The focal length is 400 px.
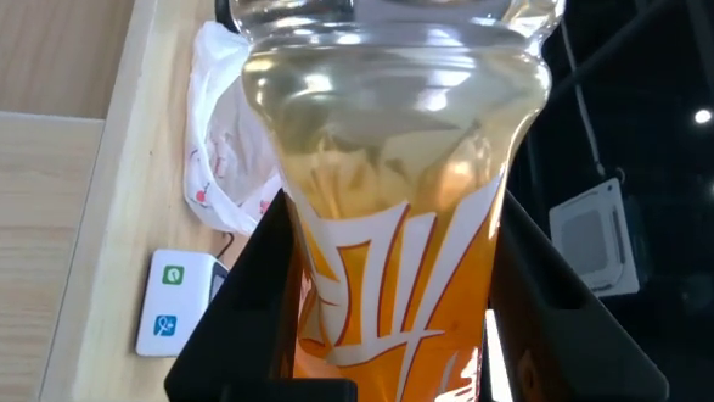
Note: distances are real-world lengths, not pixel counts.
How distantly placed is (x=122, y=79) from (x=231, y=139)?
1.337ft

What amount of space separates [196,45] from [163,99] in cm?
11.5

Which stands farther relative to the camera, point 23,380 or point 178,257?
point 178,257

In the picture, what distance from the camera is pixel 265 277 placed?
0.09 m

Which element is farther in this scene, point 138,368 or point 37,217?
point 138,368

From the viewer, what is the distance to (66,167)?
311mm

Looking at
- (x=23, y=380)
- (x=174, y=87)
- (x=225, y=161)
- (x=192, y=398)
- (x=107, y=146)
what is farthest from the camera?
(x=225, y=161)

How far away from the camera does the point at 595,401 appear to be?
0.06 meters

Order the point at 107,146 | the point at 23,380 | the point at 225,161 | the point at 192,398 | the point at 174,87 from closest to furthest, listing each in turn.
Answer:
the point at 192,398 → the point at 23,380 → the point at 107,146 → the point at 174,87 → the point at 225,161

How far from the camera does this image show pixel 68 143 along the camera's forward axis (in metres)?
0.32

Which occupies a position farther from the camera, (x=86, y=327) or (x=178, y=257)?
(x=178, y=257)

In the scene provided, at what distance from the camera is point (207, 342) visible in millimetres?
74

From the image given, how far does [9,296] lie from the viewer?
0.27m

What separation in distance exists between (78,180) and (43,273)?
0.07m

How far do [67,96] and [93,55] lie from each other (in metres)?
0.05

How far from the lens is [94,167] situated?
316mm

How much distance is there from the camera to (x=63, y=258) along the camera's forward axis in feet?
0.94

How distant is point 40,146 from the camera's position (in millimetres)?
314

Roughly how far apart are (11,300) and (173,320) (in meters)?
0.12

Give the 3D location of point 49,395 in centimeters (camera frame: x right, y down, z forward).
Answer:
(-20.3, 12.8, 26.2)

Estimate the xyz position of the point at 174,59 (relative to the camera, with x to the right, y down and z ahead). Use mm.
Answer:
(-196, -152, 431)

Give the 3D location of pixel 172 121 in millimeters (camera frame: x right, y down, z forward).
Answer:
(-198, -85, 428)
